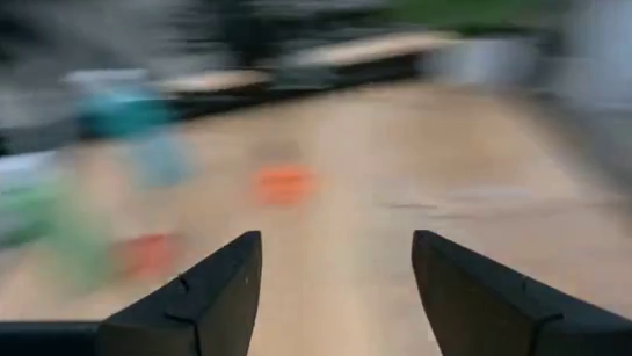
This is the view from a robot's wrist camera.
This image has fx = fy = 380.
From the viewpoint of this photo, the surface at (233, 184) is 51 cm away.
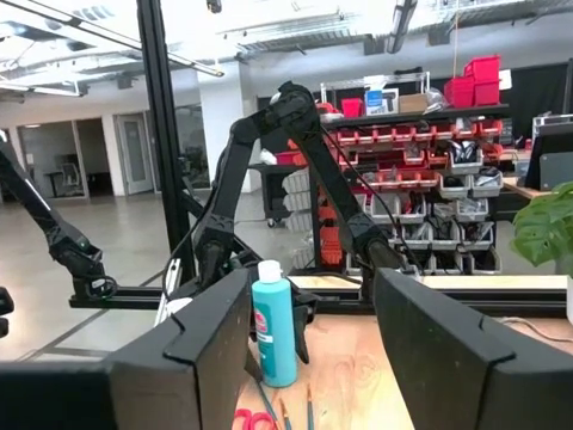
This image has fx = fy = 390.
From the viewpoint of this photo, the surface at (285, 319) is 53 cm away.
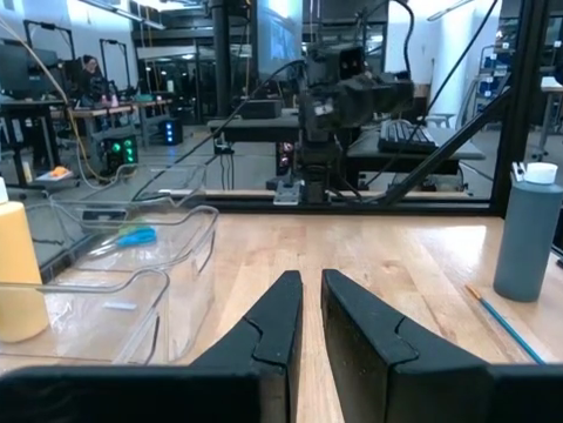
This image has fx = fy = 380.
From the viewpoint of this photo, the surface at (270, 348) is 6 cm away.
